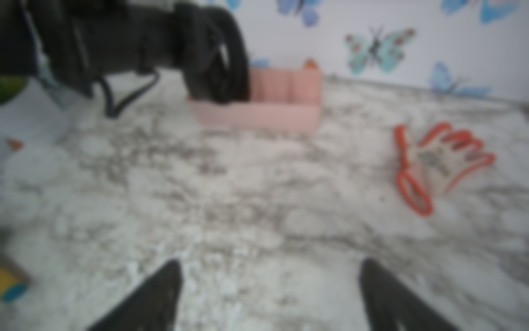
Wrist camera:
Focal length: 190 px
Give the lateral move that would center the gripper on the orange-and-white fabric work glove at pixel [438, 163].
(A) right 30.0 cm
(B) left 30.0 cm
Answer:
A
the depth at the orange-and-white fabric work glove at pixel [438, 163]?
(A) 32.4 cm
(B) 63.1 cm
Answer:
A
